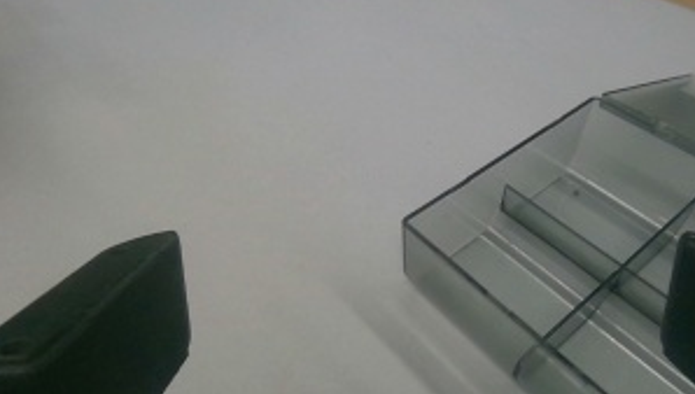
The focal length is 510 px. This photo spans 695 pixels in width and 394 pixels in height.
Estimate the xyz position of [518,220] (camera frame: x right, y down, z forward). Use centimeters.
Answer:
(8.0, 1.1, 23.2)

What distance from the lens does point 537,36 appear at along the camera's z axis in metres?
0.364

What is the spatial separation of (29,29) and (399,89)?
11.79 inches

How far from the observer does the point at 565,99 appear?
311 millimetres

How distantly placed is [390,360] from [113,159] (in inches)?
7.76

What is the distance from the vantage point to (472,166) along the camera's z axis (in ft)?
0.896

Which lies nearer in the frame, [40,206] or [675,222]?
[675,222]

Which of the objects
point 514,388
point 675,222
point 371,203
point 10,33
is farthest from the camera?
point 10,33

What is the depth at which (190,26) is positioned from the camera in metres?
0.401

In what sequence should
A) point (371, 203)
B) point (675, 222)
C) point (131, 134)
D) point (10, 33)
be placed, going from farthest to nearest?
1. point (10, 33)
2. point (131, 134)
3. point (371, 203)
4. point (675, 222)

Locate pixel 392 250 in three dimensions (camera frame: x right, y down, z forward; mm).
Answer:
(21, 25, 236)

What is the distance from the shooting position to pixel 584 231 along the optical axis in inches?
9.26

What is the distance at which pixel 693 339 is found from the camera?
0.079m

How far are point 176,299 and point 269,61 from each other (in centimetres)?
29.8

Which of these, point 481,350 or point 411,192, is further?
point 411,192

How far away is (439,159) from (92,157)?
197mm

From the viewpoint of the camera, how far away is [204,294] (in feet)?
0.738

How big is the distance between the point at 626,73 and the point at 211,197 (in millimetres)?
272

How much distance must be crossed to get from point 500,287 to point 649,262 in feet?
0.231

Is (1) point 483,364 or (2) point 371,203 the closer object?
(1) point 483,364

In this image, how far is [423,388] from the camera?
7.45 inches

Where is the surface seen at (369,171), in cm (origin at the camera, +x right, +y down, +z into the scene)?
(1.2, -1.4, 27.5)

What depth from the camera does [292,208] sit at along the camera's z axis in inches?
10.20
